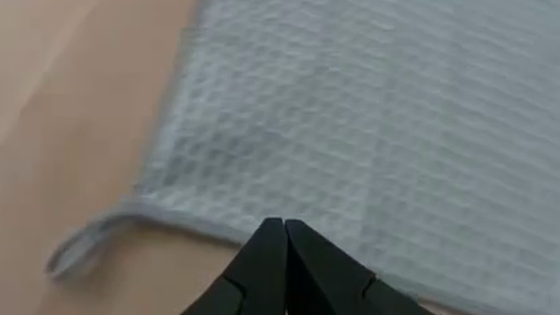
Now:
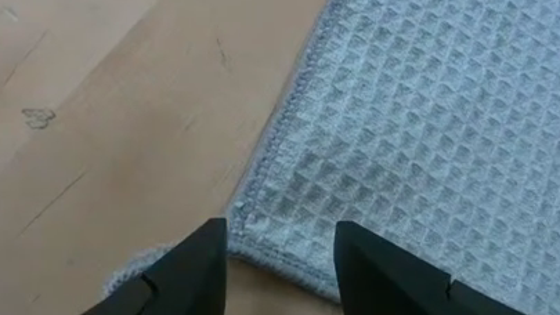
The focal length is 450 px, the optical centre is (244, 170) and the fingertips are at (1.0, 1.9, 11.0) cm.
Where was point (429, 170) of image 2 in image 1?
[282, 133]
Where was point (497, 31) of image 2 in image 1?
[325, 19]
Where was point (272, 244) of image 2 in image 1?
[164, 206]
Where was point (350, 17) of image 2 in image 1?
[205, 33]
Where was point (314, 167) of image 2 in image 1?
[187, 147]
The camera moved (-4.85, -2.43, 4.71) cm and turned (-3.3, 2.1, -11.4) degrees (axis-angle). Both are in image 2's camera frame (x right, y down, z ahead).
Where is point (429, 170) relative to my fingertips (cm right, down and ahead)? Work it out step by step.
Match in image 1: (282, 133)
Lens distortion: small
Without the rotation = (282, 133) rotated by (3.3, -2.1, 11.4) degrees = (275, 114)
Shift in x = 275 - 429 = -154 px
Pixels from centre = 275 - 244 = 31 px
Depth = (focal length × move right - pixels from centre × move ahead) / shift = (450 × (-4.85) - 31 × 4.71) / (-154) = (-2182.5 - 146.01) / (-154) = -2328.51 / (-154) = 15.1 cm
Right of the camera = (x - centre x) × depth / focal length = (429 - 244) × 15.1 / 450 = 6.2 cm
Down from the camera = (y - centre y) × depth / focal length = (170 - 170) × 15.1 / 450 = 0.0 cm
From the fingertips = (right, down, depth) - fingertips = (6.2, 0.0, 15.1) - (1.0, 1.9, 11.0) = (5.2, -1.9, 4.1) cm
Between the fingers? no
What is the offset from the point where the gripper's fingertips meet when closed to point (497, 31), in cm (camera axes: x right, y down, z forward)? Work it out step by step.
Match in image 1: (325, 19)
Lens distortion: small
Without the rotation = (325, 19) rotated by (3.3, -2.1, 11.4) degrees = (341, 9)
Shift in x = 341 - 497 = -156 px
Pixels from centre = 341 - 244 = 97 px
Depth = (focal length × move right - pixels from centre × move ahead) / shift = (450 × (-4.85) - 97 × 4.71) / (-156) = (-2182.5 - 456.87) / (-156) = -2639.37 / (-156) = 16.9 cm
Right of the camera = (x - centre x) × depth / focal length = (497 - 244) × 16.9 / 450 = 9.5 cm
Down from the camera = (y - centre y) × depth / focal length = (31 - 170) × 16.9 / 450 = -5.2 cm
From the fingertips = (right, down, depth) - fingertips = (9.5, -5.2, 16.9) - (1.0, 1.9, 11.0) = (8.5, -7.1, 5.9) cm
Between the fingers? no
